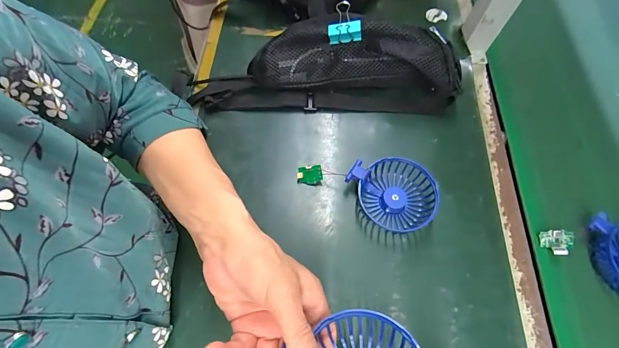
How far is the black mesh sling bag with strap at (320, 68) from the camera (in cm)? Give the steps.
Edges: (193, 83), (459, 88)
Real span ~ 35.5 cm
Span in the image = sqrt((459 - 193)**2 + (88 - 83)**2) = 266 px
Focal length ~ 300 px
Depth = focal length * real span / span in the image = 300 * 35.5 / 266 = 40.0 cm
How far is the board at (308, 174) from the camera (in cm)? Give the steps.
Edges: (296, 174), (322, 174)
Real span ~ 3.2 cm
Span in the image = 322 - 296 = 26 px
Depth = focal length * real span / span in the image = 300 * 3.2 / 26 = 36.9 cm
